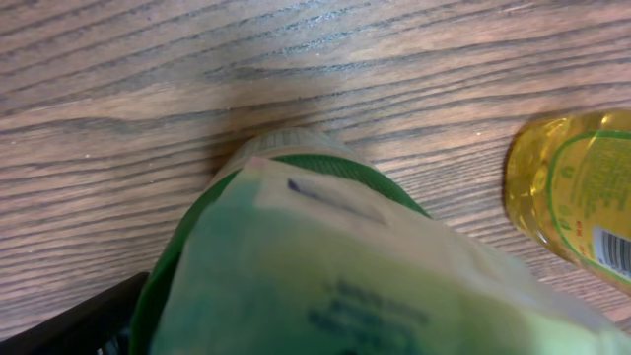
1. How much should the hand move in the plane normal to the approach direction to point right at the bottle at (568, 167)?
9.3 cm to the right, 2.5 cm up.
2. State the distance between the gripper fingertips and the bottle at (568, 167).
10.3 cm.
